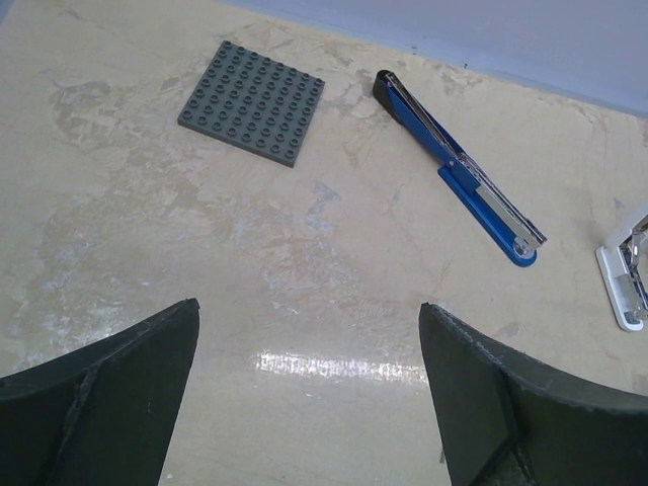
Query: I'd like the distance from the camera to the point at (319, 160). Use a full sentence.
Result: From where the picture was taken, the point at (319, 160) is about 0.436 meters away.
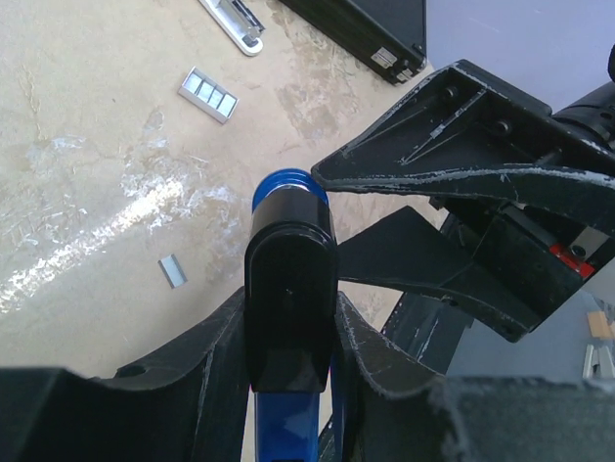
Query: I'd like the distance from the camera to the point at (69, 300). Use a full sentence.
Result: From where the picture was taken, the point at (69, 300) is about 0.278 meters away.
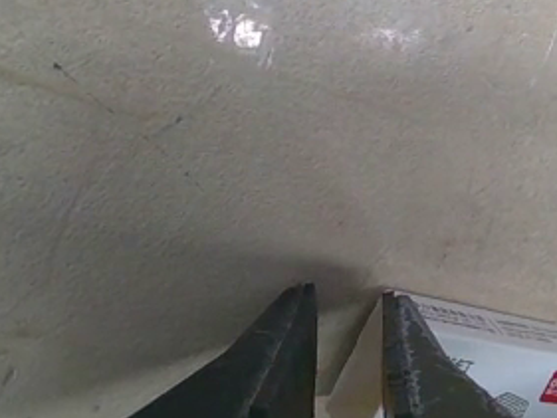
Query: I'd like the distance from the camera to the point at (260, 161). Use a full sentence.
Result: From where the picture was taken, the point at (260, 161) is about 0.134 meters away.
